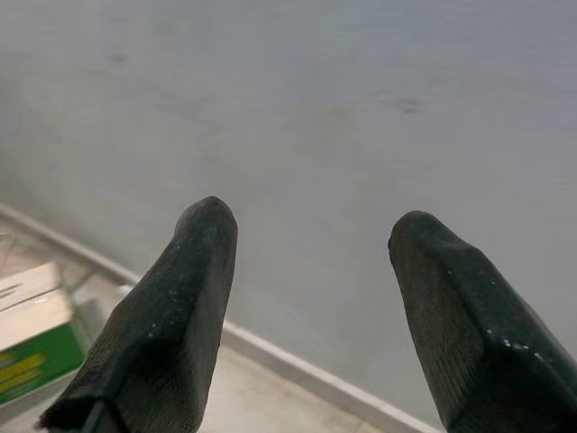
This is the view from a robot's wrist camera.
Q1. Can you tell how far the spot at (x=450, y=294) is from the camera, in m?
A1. 0.067 m.

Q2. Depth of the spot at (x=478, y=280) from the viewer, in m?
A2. 0.066 m.

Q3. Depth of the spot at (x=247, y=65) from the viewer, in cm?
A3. 41.4 cm.

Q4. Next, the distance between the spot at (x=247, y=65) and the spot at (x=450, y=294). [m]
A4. 0.399 m.

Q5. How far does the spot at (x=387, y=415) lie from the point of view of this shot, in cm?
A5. 68.3 cm.

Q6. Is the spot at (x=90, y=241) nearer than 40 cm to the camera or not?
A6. Nope.

